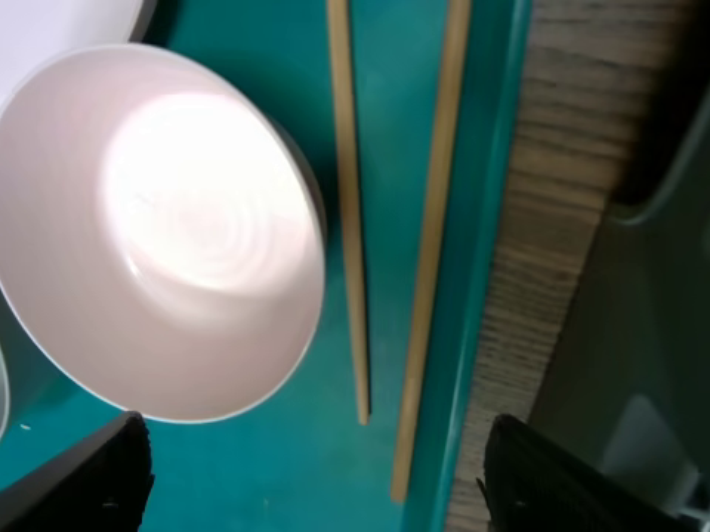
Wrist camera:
Operator: Along the viewing direction, how far away is the surface at column 116, row 194 (cm)?
Robot: about 18.4 cm
Operator: Along the viewing direction, how far away is the surface at column 110, row 243 (cm)?
Robot: about 18.7 cm
Operator: Along the viewing direction, how far away is the surface at column 406, row 373 (cm)?
Robot: about 18.5 cm
